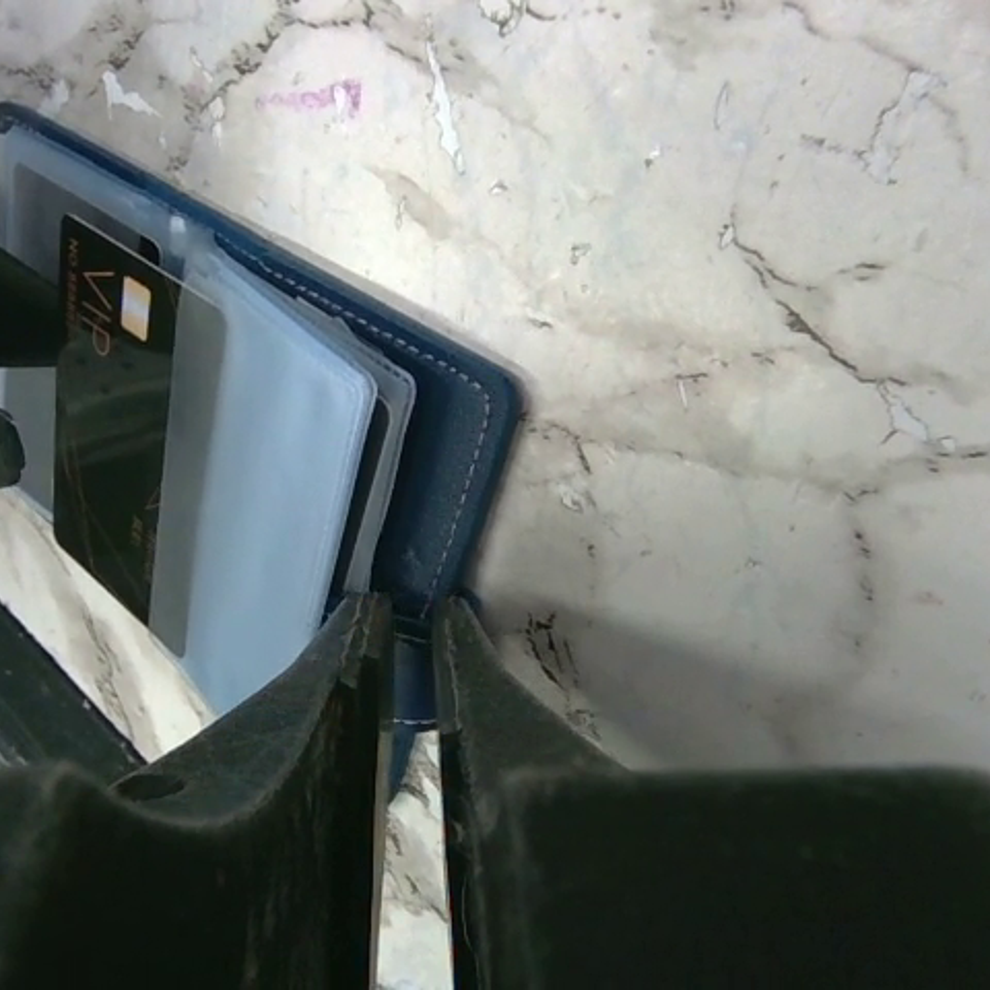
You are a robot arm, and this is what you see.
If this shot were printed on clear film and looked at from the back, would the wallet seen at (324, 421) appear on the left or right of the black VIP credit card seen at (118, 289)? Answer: left
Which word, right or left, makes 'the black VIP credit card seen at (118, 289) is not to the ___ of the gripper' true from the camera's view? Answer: right
